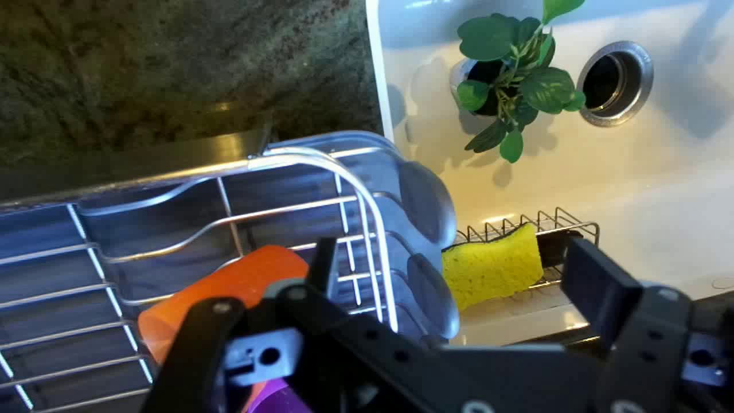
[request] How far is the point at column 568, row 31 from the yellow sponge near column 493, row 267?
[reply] roughly 0.323 m
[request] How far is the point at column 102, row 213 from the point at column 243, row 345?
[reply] roughly 0.212 m
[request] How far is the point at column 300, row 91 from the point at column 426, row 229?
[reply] roughly 0.148 m
